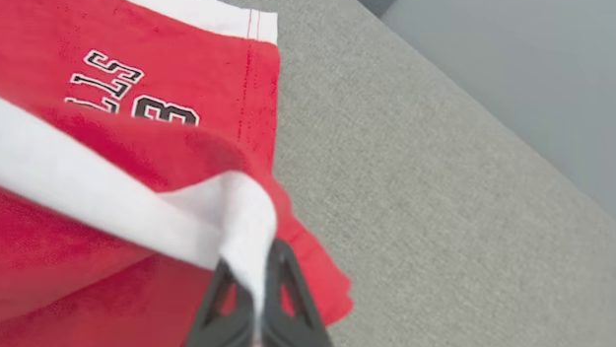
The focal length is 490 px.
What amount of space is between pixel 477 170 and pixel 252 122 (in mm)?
151

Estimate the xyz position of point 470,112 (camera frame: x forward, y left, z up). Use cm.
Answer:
(34.5, -10.9, 4.0)

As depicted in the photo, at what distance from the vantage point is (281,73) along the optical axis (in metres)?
0.28

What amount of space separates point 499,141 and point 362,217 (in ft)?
0.45

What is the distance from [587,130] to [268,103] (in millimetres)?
487

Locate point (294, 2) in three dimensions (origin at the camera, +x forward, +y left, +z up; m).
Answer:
(0.311, 0.009, 0.105)

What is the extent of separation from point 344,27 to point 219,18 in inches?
3.53

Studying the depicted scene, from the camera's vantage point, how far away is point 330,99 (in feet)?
0.94

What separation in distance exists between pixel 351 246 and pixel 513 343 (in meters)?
0.11

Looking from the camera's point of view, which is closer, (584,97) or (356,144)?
(356,144)

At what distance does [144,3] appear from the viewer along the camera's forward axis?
253 mm

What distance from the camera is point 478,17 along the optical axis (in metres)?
0.58

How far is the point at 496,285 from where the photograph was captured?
11.00 inches

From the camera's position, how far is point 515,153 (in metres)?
0.34

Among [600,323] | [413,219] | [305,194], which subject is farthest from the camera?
[600,323]

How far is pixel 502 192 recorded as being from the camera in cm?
31.5

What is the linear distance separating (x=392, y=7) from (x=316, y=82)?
15.37 inches

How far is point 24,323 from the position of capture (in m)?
0.16

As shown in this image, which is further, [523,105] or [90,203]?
[523,105]

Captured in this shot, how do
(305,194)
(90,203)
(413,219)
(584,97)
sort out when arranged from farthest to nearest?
(584,97)
(413,219)
(305,194)
(90,203)

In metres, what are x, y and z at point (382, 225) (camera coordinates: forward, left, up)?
(0.262, -0.040, -0.028)

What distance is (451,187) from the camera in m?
0.30

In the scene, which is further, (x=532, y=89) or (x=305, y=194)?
(x=532, y=89)
